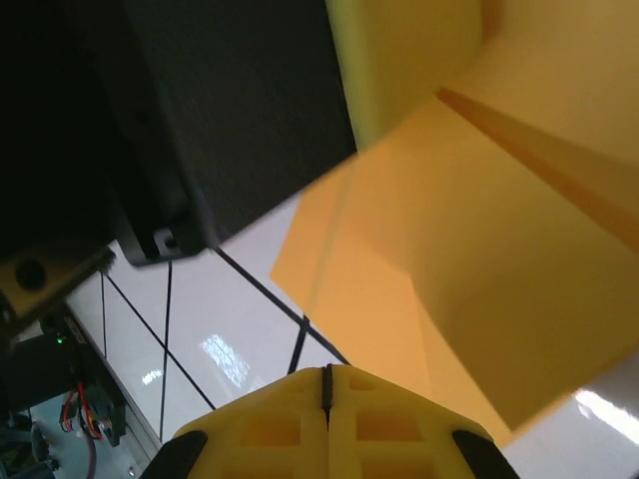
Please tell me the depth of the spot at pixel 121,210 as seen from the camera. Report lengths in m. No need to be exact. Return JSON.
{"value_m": 0.08}
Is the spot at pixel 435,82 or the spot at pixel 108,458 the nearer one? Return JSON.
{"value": "spot at pixel 435,82"}
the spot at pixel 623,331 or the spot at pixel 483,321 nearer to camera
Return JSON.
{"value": "spot at pixel 623,331"}
